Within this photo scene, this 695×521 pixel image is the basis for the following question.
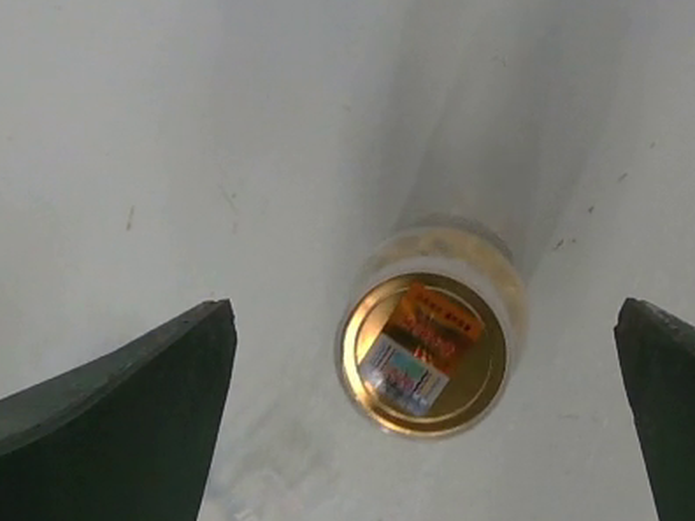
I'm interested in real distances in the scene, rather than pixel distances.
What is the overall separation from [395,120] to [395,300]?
0.105m

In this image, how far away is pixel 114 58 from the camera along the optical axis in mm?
257

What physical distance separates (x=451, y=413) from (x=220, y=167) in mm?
141

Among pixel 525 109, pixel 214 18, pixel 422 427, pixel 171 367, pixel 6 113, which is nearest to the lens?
pixel 171 367

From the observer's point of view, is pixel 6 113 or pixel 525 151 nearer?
pixel 525 151

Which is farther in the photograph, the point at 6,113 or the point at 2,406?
the point at 6,113

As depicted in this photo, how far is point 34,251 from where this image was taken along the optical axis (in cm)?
27.5

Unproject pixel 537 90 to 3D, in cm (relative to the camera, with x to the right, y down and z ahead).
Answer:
(6.4, -5.8, 22.5)

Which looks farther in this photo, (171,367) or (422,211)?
(422,211)

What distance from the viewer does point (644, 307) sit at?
0.426ft

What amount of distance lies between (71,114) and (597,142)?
0.626ft

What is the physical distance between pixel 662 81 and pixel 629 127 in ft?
0.060

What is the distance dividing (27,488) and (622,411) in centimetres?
20.4

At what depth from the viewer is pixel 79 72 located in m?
0.261

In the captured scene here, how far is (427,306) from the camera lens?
0.487ft

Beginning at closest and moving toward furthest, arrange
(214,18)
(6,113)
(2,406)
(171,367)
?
(2,406)
(171,367)
(214,18)
(6,113)

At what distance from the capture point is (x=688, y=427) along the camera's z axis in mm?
105

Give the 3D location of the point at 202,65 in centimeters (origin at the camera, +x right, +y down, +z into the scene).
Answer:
(-5.1, -7.0, 25.0)

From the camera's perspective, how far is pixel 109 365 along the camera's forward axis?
0.111 meters

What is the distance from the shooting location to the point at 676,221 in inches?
8.67

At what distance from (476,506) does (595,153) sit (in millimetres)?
134

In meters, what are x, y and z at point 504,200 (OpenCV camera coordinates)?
(0.054, -0.021, 0.233)

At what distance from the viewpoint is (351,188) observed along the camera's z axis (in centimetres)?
24.4
